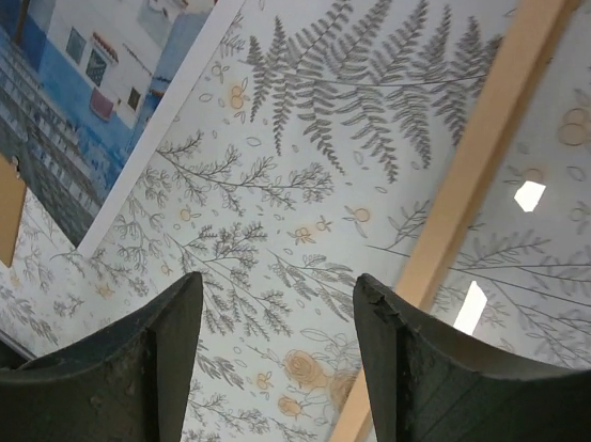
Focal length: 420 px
**Please verify whether the lens is less than 10cm from the point at [207, 37].**
No.

**Is the point at [140, 330] or is the point at [540, 117] the farther one from the camera?**
The point at [540, 117].

**nearer the camera? the point at [408, 162] or the point at [261, 245]**
The point at [408, 162].

